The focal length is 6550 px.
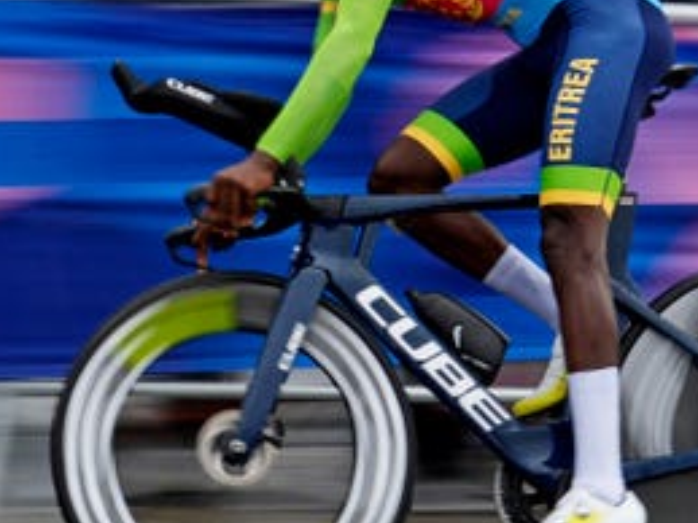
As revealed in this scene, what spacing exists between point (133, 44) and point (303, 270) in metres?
2.79

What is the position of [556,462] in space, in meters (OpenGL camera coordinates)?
(0.44, -0.43, -14.06)

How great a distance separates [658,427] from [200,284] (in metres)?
1.06

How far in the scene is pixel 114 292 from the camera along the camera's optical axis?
16680mm

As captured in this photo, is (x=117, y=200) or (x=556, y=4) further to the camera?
(x=117, y=200)

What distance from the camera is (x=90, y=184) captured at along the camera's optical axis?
16.6 metres

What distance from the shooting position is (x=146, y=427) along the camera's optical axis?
46.5 feet

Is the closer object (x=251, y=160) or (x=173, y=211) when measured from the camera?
(x=251, y=160)

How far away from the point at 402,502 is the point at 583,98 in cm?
94

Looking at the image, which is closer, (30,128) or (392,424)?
(392,424)

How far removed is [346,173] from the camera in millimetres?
16783

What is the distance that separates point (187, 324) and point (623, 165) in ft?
3.24

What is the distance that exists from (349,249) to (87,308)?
2.71 m

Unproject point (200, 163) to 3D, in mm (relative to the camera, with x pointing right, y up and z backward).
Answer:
(-379, 252, -16745)

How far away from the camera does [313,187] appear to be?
55.0 feet

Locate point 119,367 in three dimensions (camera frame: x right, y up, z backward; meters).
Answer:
(-0.49, -0.23, -13.89)

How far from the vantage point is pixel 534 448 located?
14.1 meters

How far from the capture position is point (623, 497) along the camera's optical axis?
1381cm

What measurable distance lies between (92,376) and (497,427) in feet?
2.96

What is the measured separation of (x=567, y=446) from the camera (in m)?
14.1

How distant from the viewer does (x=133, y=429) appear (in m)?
14.2
